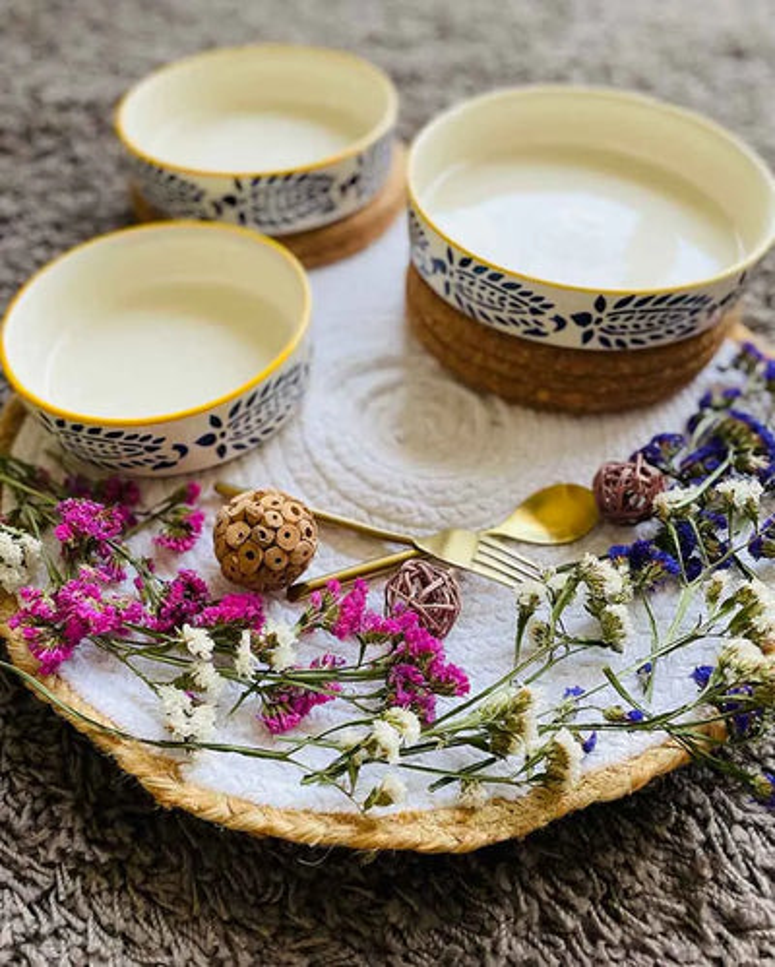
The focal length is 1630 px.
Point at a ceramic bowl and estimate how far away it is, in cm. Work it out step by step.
Position in the image: (260, 136)
Endpoints: (121, 140), (392, 130)
Size in the image = √((392 − 121)² + (140 − 130)²) = 271 px
Physical size ≈ 13.2 cm
Distance = focal length × physical size / size in the image = 1630 × 13.2 / 271 = 79.4 cm
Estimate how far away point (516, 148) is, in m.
0.76
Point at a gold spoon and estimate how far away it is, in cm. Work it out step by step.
Position in the image: (518, 526)
Endpoints: (223, 495), (595, 510)
Size in the image = √((595 − 223)² + (510 − 495)²) = 372 px
Physical size ≈ 15.0 cm
Distance = focal length × physical size / size in the image = 1630 × 15.0 / 372 = 65.7 cm
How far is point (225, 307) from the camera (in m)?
0.72
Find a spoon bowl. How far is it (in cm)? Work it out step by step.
Position in the image: (551, 516)
Endpoints: (485, 531), (595, 504)
Size in the image = √((595 − 485)² + (531 − 504)²) = 113 px
Physical size ≈ 4.6 cm
Distance = focal length × physical size / size in the image = 1630 × 4.6 / 113 = 66.4 cm
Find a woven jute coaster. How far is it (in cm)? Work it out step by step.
Position in the image: (555, 363)
Endpoints: (415, 332), (690, 378)
Size in the image = √((690 − 415)² + (378 − 332)²) = 279 px
Physical size ≈ 11.8 cm
Distance = focal length × physical size / size in the image = 1630 × 11.8 / 279 = 68.9 cm
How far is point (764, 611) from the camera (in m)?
0.59
